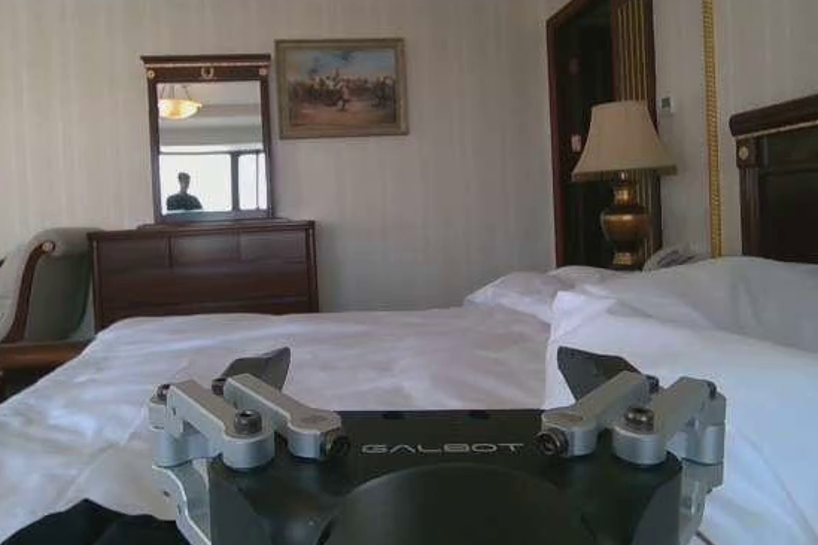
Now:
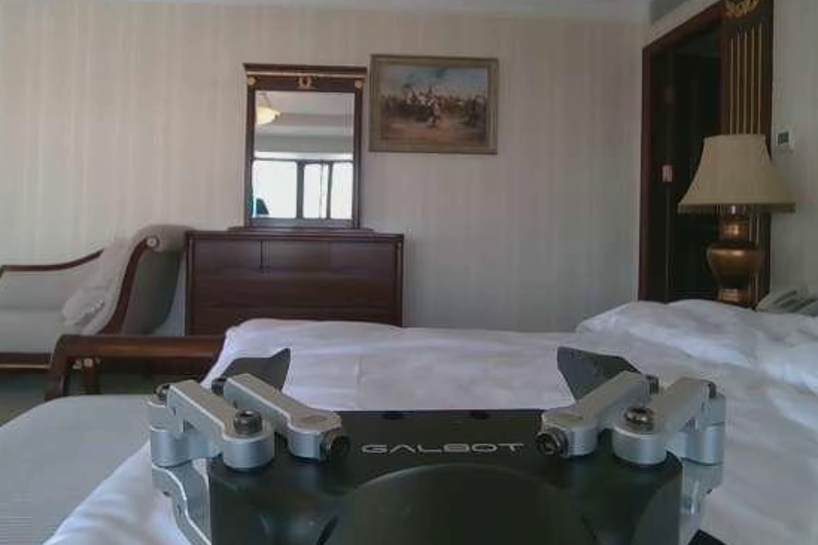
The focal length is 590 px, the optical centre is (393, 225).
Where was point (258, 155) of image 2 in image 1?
[164, 150]
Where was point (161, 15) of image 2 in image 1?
[50, 10]
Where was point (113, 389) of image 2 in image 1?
hidden
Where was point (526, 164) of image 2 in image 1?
[439, 143]
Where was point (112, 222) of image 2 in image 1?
[15, 228]
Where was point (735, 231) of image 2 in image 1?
[624, 196]
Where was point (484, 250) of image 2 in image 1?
[403, 231]
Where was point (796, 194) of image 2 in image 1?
[677, 156]
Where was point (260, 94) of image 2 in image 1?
[163, 87]
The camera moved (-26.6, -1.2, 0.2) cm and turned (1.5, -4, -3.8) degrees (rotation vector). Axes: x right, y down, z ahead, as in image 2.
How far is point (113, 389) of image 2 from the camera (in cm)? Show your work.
Match in image 1: hidden, so can't triangulate
Estimated depth: about 297.8 cm
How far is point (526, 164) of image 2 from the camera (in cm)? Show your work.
Match in image 1: (439, 143)
Lens distortion: small
Without the rotation = (439, 143) rotated by (-1.5, 4, 3.8) degrees = (485, 163)
Parallax in x = 485 - 526 = -41 px
Pixels from centre = 485 - 393 = 92 px
Depth = (focal length * move right - pixels from centre * move ahead) / parallax = (590 * (-26.6) - 92 * 0.2) / (-41) = (-15694 - 18.4) / (-41) = -15712.4 / (-41) = 383.2 cm
